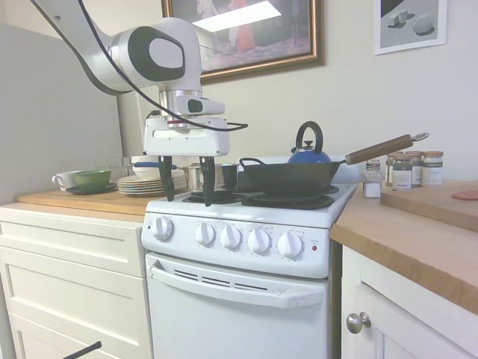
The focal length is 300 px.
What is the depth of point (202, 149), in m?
0.564
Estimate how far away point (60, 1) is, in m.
0.461
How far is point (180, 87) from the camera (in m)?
0.548
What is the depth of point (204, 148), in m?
0.561
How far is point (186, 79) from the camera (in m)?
0.550
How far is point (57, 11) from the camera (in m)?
0.462
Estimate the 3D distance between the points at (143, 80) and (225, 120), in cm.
16.1
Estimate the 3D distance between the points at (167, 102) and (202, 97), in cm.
7.0
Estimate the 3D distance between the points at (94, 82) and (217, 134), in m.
0.244
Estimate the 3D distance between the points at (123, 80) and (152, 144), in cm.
15.7
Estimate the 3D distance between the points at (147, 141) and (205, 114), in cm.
17.0
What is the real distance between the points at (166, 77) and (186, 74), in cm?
5.6
